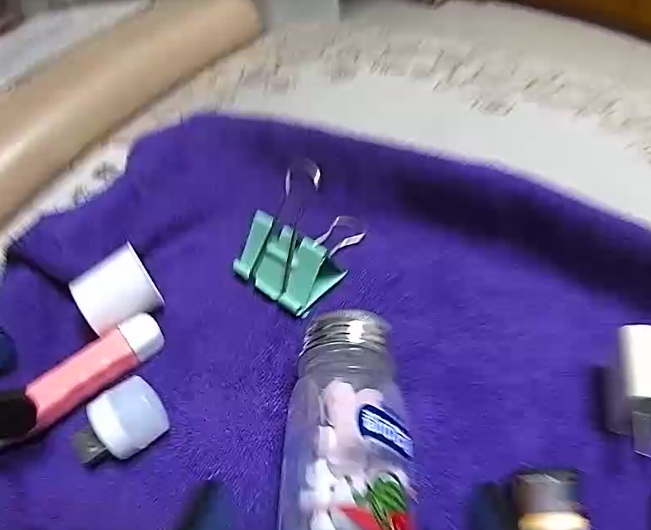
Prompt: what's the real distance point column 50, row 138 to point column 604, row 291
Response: approx. 35.1 cm

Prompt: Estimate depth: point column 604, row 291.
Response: approx. 18.2 cm

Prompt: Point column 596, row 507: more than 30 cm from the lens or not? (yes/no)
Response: no

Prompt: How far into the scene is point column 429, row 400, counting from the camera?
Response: approx. 16.5 cm

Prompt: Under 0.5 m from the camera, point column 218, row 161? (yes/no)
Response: yes

